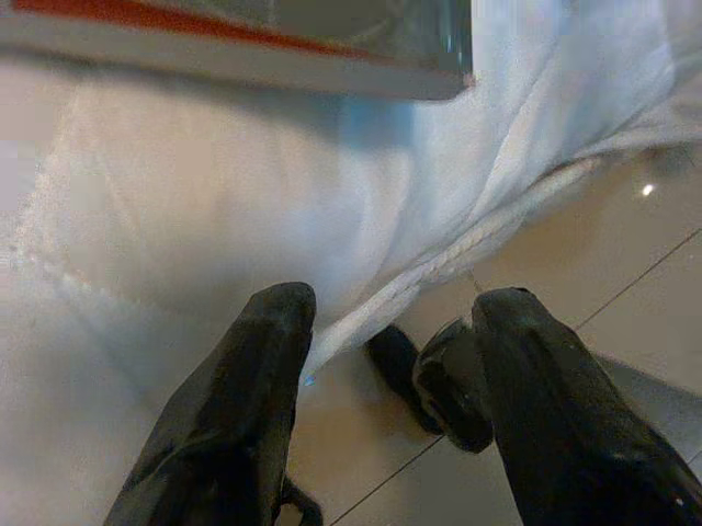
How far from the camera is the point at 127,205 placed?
0.313ft

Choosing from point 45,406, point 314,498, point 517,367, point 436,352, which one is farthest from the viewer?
point 314,498

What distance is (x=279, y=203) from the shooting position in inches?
4.17

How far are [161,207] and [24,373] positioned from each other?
0.152ft

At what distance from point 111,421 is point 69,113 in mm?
70

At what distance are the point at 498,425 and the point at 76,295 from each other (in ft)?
0.305

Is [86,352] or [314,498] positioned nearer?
[86,352]

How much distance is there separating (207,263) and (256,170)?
2.4 centimetres

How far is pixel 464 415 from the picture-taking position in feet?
1.114

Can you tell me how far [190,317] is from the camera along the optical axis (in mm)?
106

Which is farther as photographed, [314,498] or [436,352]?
[314,498]

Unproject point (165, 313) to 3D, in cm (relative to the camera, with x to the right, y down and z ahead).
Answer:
(-4.4, 1.2, 10.5)

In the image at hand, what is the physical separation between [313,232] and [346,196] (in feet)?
0.041

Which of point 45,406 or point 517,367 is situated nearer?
point 517,367

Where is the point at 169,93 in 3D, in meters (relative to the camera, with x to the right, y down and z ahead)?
(-0.040, -0.037, 0.098)

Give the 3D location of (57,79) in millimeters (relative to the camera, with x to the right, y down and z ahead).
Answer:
(-61, -38, 92)

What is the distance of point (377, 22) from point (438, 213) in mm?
57

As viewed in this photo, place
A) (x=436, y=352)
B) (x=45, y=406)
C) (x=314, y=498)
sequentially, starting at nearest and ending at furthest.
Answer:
1. (x=45, y=406)
2. (x=436, y=352)
3. (x=314, y=498)

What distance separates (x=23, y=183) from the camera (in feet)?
0.298

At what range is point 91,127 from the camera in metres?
0.094

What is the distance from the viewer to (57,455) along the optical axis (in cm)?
10.0

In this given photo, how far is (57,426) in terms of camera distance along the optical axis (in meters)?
0.100

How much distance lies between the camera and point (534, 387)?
0.070 metres
